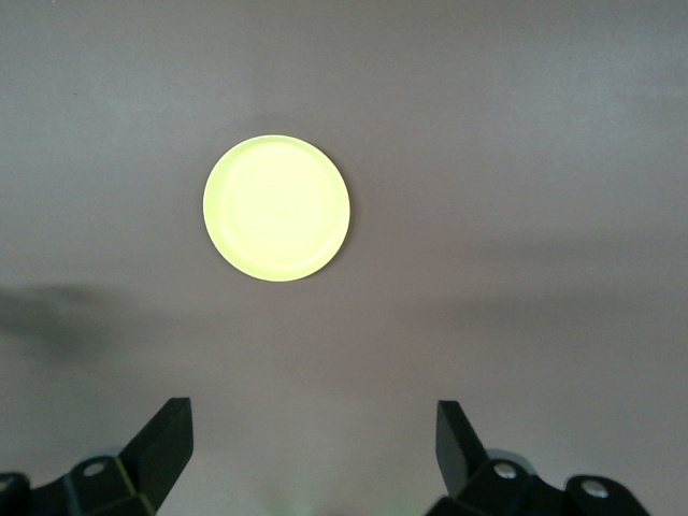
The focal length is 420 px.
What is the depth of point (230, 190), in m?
0.53
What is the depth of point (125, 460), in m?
0.11
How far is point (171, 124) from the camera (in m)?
0.52
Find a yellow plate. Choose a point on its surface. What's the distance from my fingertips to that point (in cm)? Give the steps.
Where the fingertips would meet: pixel (319, 411), depth ~ 16.4 cm
Yellow plate: pixel (275, 198), depth ~ 53.2 cm
Ahead = object depth - fingertip depth = 53.2 - 16.4 = 36.8 cm
Right of the fingertips ~ -8.0 cm
Down from the fingertips ~ -13.8 cm
Total distance = sqrt(ahead**2 + right**2 + down**2) = sqrt(36.8**2 + (-8.0)**2 + (-13.8)**2) = 40.1 cm
